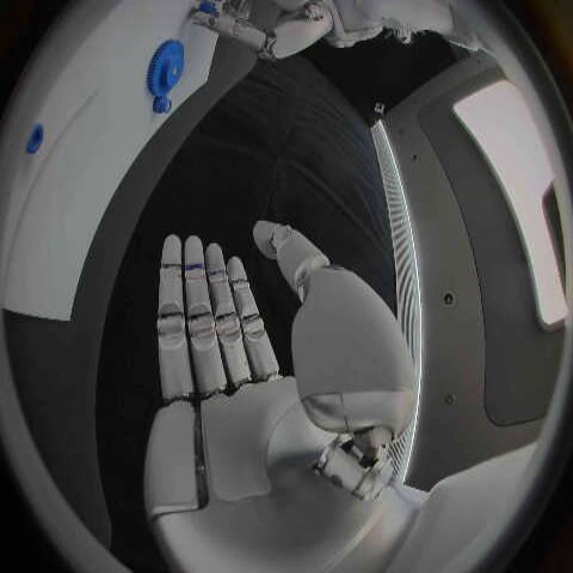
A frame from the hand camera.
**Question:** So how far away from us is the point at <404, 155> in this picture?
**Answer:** About 1.34 meters.

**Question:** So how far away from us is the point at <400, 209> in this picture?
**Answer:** About 1.36 meters.

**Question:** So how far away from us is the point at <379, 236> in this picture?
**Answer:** About 1.23 meters.

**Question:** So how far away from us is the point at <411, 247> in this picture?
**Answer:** About 1.22 meters.

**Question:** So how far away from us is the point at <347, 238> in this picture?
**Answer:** About 0.99 meters.

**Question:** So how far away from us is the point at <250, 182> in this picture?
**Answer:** About 0.69 meters.

